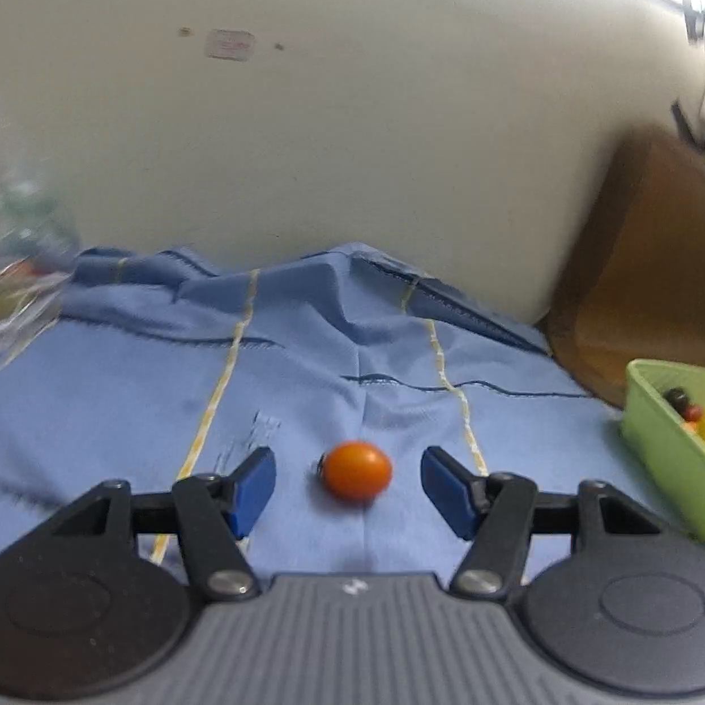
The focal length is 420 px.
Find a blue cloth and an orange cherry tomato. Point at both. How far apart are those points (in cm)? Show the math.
Blue cloth: at (118, 399), depth ≈ 21.3 cm
Orange cherry tomato: at (357, 469), depth ≈ 18.2 cm
Offset in the image plane ≈ 13.8 cm
Depth offset = 21.3 - 18.2 = 3.1 cm
Straight-line distance = sqrt(offset in the image plane^2 + depth offset^2) = sqrt(13.8^2 + 3.1^2) = 14.1 cm
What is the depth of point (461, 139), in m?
0.318
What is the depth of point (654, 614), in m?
0.042
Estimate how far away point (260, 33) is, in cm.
25.0
